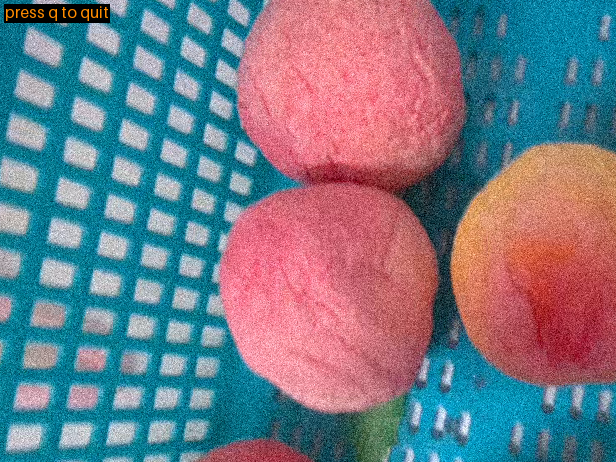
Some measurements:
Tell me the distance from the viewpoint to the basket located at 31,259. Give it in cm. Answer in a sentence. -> Along the camera's viewing axis, the basket located at 31,259 is 17.2 cm out.
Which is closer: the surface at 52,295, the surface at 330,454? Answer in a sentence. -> Between the surface at 52,295 and the surface at 330,454, the lens is nearest to the surface at 52,295.
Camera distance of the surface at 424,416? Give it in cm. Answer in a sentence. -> The surface at 424,416 is at a depth of 19.0 cm.
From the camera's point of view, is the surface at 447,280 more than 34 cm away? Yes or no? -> no
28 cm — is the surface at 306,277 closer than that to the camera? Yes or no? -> yes
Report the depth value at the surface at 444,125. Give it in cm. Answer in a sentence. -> As far as I can tell, the surface at 444,125 is 17.3 cm from the camera.
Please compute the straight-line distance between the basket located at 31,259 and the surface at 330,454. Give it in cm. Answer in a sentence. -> The actual distance between the basket located at 31,259 and the surface at 330,454 is close to 10.9 cm.
